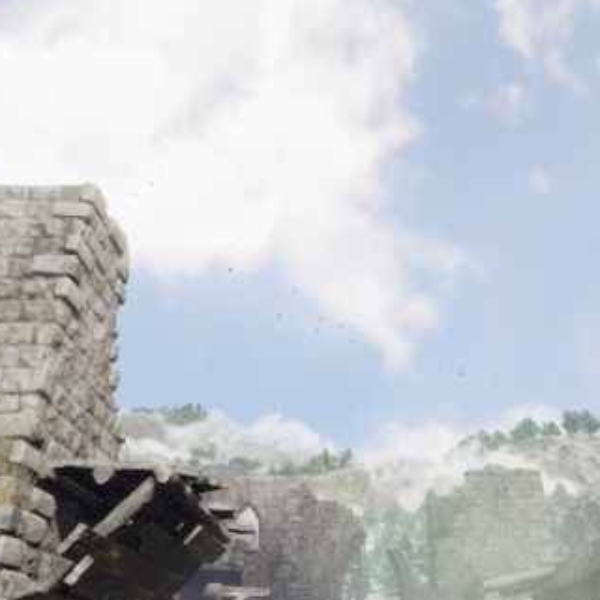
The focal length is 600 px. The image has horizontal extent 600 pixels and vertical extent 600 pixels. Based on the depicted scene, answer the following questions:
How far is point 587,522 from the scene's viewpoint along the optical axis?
69796 mm

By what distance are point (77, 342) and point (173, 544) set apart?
3993 millimetres

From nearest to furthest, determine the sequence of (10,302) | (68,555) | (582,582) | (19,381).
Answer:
(68,555), (19,381), (10,302), (582,582)

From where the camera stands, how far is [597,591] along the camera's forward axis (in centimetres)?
1326

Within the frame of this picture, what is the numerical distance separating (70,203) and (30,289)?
1.81 meters

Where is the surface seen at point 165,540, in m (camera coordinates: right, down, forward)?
(-2.32, 4.29, 10.39)

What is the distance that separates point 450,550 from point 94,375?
80.0 ft

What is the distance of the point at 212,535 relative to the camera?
12.3 m

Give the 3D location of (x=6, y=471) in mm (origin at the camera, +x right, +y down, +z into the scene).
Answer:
(-4099, 2497, 8741)

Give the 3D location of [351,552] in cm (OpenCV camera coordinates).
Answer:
(278, 1345, 3016)

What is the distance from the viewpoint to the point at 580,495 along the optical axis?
2832 inches

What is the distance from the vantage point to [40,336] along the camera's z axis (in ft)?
32.6

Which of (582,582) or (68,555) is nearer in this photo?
(68,555)

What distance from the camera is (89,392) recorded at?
11.1 metres

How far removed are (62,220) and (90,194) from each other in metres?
0.69

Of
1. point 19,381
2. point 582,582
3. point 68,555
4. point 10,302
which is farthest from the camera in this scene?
point 582,582

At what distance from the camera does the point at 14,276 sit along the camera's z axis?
10.6 meters

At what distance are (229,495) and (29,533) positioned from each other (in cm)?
2467

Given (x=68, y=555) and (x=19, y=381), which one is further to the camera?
(x=19, y=381)

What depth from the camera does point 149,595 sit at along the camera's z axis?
37.4ft

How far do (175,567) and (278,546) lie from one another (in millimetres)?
20415

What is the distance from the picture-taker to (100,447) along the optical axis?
37.8 ft
